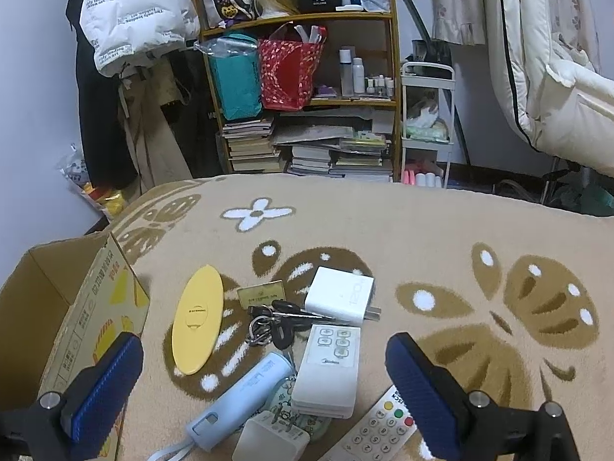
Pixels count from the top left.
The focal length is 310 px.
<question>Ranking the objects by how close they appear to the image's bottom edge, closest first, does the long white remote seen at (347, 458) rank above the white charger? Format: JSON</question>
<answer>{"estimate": "yes"}</answer>
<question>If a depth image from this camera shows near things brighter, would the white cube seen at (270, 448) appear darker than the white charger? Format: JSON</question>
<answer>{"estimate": "no"}</answer>
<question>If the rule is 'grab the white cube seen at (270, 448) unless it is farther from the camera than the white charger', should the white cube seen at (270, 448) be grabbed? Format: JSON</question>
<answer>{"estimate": "yes"}</answer>
